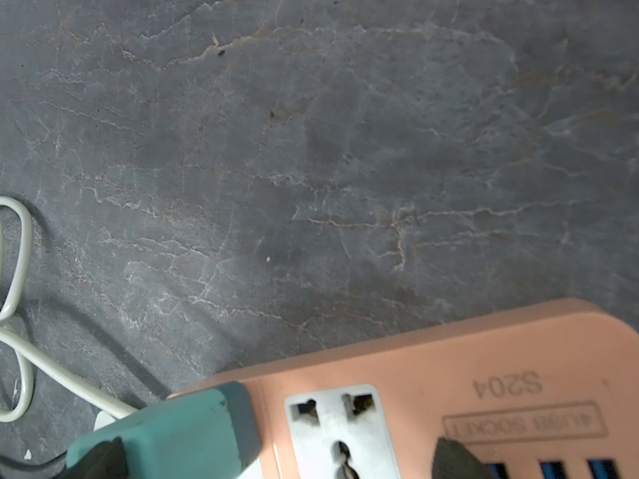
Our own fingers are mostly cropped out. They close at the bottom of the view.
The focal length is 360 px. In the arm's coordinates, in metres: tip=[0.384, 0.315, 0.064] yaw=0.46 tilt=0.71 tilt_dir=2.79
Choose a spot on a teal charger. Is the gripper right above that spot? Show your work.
Teal charger: at (188, 457)
Spot straight below the gripper: (323, 423)
Gap right in the image ≈ -0.029 m
Gap up in the image ≈ -0.004 m
Image right, in the arm's axes = (cos(yaw), sin(yaw)) = (cos(0.46), sin(0.46)) = (0.896, 0.444)
Image up, in the arm's axes = (-sin(yaw), cos(yaw)) = (-0.444, 0.896)
Move = gap right · image right + gap up · image up = -0.029 · (0.896, 0.444) + (-0.004) · (-0.444, 0.896) = (-0.024, -0.016) m
New position = tip + move = (0.384, 0.315) + (-0.024, -0.016) = (0.360, 0.299) m
Length of the move = √((-0.024)² + (-0.016)²) = 0.029 m
Lined up (within 0.02 m)? 0.029 ≥ 0.02, so no
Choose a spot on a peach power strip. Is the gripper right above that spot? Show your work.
Peach power strip: at (389, 371)
Spot straight below the gripper: (323, 423)
Gap right in the image ≈ 0.021 m
Gap up in the image ≈ 0.019 m
Image right, in the arm's axes = (cos(yaw), sin(yaw)) = (cos(0.46), sin(0.46)) = (0.896, 0.444)
Image up, in the arm's axes = (-sin(yaw), cos(yaw)) = (-0.444, 0.896)
Move = gap right · image right + gap up · image up = 0.021 · (0.896, 0.444) + 0.019 · (-0.444, 0.896) = (0.010, 0.026) m
New position = tip + move = (0.384, 0.315) + (0.010, 0.026) = (0.394, 0.341) m
Length of the move = √(0.010² + 0.026²) = 0.028 m
Lined up (within 0.02 m)? 0.028 ≥ 0.02, so no
